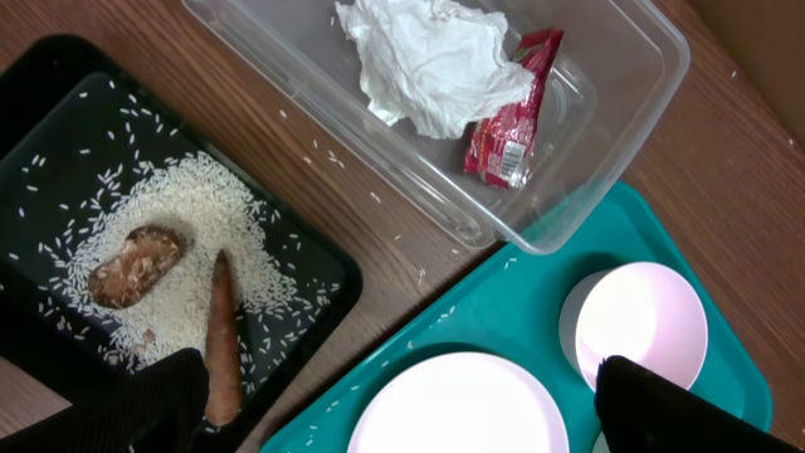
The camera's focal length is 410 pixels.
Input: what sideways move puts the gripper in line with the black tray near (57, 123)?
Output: left by 251 millimeters
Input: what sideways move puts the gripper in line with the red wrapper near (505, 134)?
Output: right by 82 millimeters
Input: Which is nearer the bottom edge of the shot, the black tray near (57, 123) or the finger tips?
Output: the finger tips
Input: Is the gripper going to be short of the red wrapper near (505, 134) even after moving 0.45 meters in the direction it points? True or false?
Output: false
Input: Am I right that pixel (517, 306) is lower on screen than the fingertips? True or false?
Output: false
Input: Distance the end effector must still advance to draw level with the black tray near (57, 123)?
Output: about 224 millimeters
